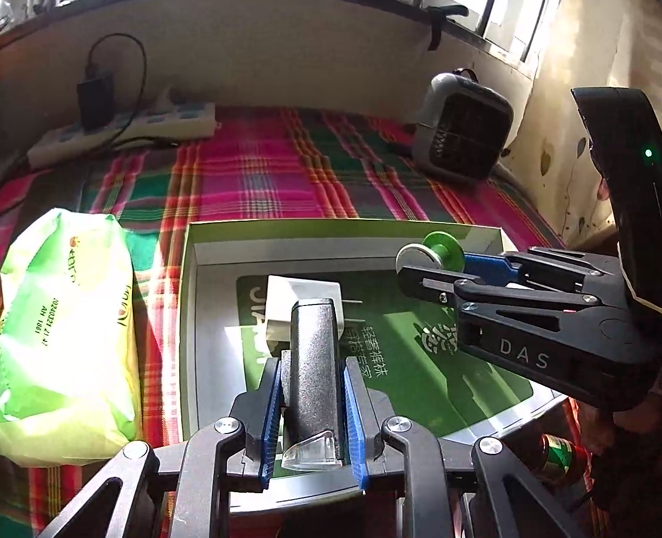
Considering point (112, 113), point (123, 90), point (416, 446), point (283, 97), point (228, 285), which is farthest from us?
point (283, 97)

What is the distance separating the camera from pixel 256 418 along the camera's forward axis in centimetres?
7.9

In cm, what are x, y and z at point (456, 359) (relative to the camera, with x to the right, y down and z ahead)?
(8.1, 5.6, 17.6)

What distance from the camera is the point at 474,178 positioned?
0.352 metres

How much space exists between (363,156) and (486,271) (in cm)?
23.3

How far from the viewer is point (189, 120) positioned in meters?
0.290

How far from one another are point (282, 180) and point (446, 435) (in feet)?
0.794

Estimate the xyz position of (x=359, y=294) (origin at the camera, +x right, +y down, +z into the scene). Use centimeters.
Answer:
(1.9, 1.6, 19.4)

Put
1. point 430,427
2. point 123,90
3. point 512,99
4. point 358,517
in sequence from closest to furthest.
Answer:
point 358,517 → point 430,427 → point 123,90 → point 512,99

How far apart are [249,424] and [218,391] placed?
65 millimetres

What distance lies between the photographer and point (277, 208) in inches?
9.45

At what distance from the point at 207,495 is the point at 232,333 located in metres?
0.112

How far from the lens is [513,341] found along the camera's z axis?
8.7 cm

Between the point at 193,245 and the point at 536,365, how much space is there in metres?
0.180

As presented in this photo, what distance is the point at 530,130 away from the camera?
0.468 meters

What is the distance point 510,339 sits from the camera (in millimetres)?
87

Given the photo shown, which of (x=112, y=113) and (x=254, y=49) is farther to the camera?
(x=254, y=49)

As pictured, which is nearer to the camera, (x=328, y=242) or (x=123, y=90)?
(x=328, y=242)

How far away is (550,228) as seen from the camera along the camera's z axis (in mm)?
373

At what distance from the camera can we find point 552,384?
0.075 metres

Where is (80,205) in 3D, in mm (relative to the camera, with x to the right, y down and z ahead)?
(-209, -58, 188)

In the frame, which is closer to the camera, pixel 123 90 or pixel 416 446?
pixel 416 446

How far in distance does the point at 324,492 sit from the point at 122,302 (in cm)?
13.1
